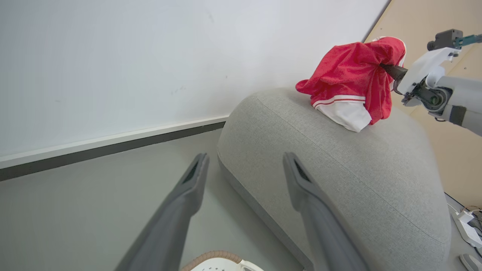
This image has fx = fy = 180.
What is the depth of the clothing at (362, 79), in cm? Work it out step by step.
True size ≈ 19.7 cm
Edges: (331, 48), (391, 107)
Apparent size = sqrt((391 - 331)^2 + (107 - 48)^2) = 84 px
Distance = focal length * true size / apparent size = 180 * 19.7 / 84 = 42.2 cm
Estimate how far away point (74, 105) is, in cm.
41.2
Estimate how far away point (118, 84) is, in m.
0.452
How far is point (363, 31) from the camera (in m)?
1.333
